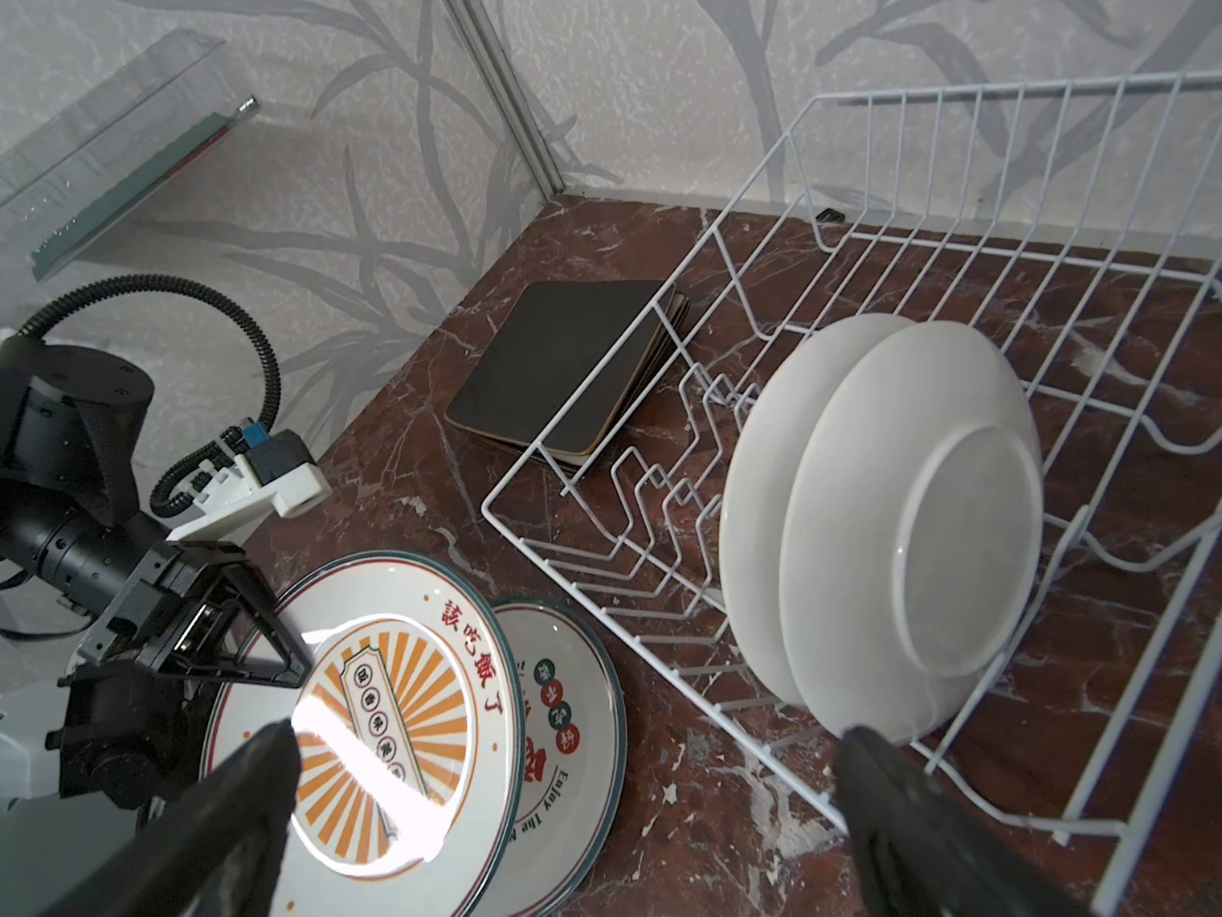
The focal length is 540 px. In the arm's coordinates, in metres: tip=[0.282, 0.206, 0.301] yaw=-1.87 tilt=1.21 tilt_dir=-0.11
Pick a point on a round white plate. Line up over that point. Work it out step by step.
Round white plate: pixel (404, 710)
Going straight down, the gripper lands at: (789, 871)
Gap right in the image ≈ -0.180 m
Gap up in the image ≈ 0.070 m
Image right, in the arm's axes = (cos(yaw), sin(yaw)) = (cos(-1.87), sin(-1.87)) = (-0.295, -0.956)
Image up, in the arm's axes = (-sin(yaw), cos(yaw)) = (0.956, -0.295)
Move = gap right × image right + gap up × image up = -0.180 × (-0.295, -0.956) + 0.070 × (0.956, -0.295) = (0.120, 0.151) m
Goal = tip + move = (0.282, 0.206) + (0.120, 0.151) = (0.402, 0.357) m
Length of the move = √(0.120² + 0.151²) = 0.193 m
Lined up to begin with (within 0.02 m)? 0.193 ≥ 0.02, so no
